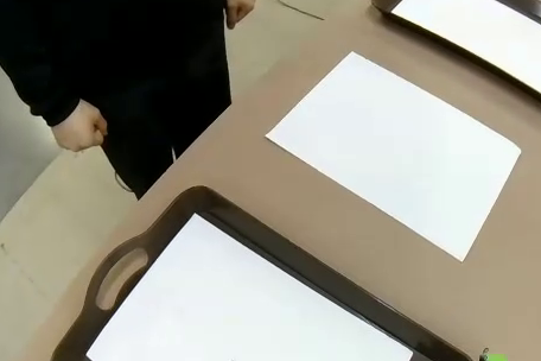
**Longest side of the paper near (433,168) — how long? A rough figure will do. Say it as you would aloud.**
two hundred ninety-seven millimetres

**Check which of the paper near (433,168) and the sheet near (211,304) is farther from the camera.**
the paper

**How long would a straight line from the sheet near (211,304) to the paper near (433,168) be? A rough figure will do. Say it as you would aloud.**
three hundred twenty-eight millimetres

